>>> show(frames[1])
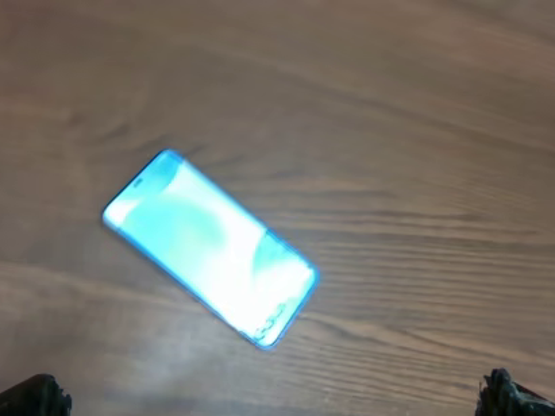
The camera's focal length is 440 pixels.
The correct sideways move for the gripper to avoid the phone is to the right.
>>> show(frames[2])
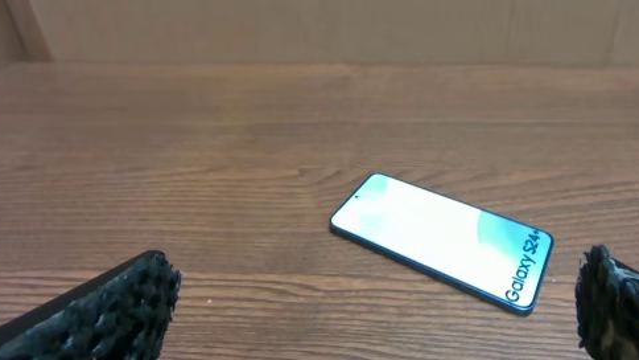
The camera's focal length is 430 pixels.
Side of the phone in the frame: right.
